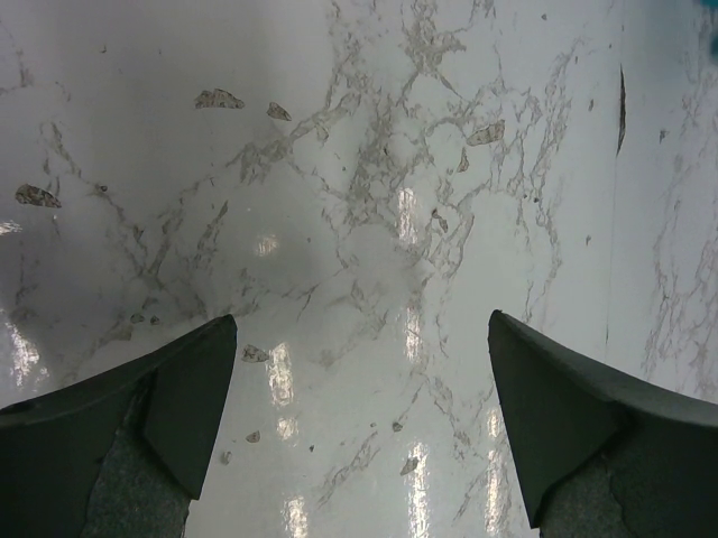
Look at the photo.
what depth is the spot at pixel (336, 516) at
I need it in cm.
19.7 centimetres or so.
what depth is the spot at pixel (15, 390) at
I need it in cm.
12.9 centimetres or so.
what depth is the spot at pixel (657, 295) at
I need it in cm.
32.4 centimetres or so.
